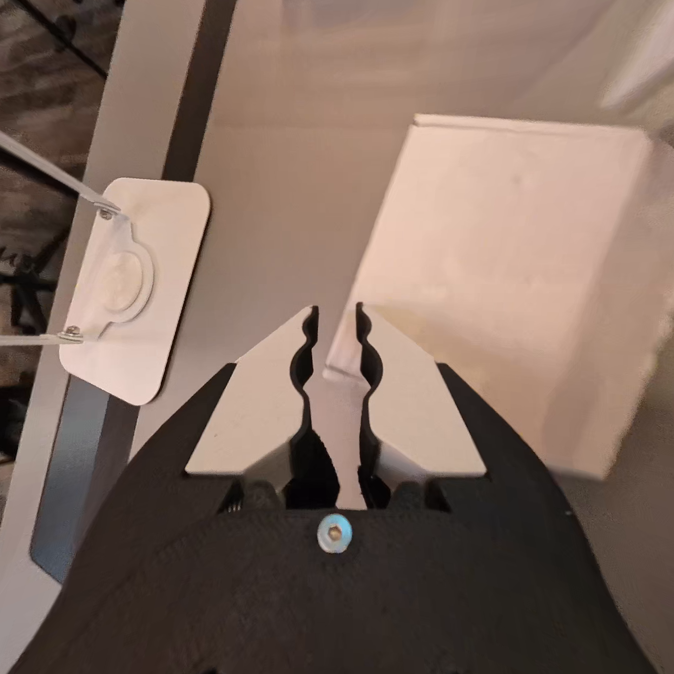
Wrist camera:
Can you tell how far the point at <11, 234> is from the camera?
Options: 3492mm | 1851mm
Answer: 1851mm
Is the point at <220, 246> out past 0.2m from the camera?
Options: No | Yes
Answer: Yes
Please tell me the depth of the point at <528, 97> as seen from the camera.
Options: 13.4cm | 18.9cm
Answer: 18.9cm
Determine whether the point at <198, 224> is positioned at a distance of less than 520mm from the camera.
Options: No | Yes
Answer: Yes
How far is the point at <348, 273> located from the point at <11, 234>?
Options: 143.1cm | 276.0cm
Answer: 276.0cm
